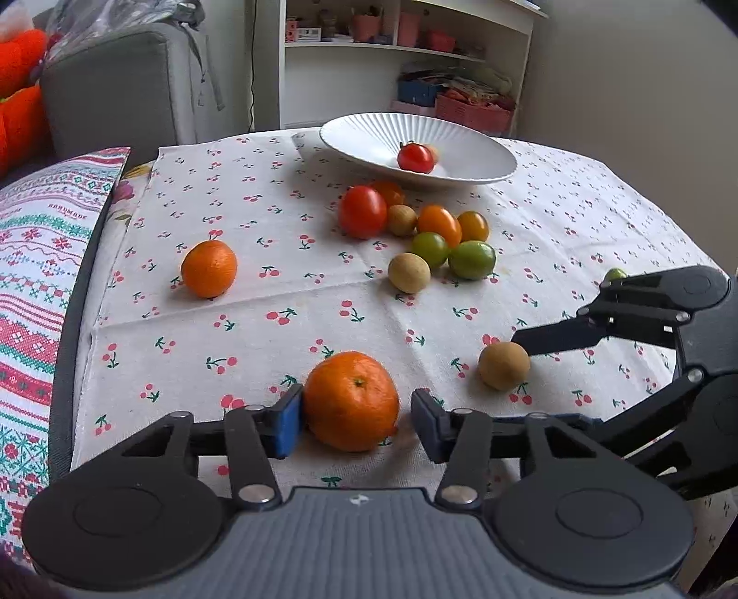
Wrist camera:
nearer item, the surface at (x=282, y=35) vs the surface at (x=451, y=385) ... the surface at (x=451, y=385)
nearer item, the surface at (x=381, y=433) vs the surface at (x=288, y=276) ... the surface at (x=381, y=433)
nearer item, the surface at (x=118, y=310) vs the surface at (x=433, y=182) ... the surface at (x=118, y=310)
depth reading for the surface at (x=484, y=410) ... 16.9 centimeters
straight-line distance the surface at (x=484, y=410) to the surface at (x=433, y=182) ... 19.6 centimeters
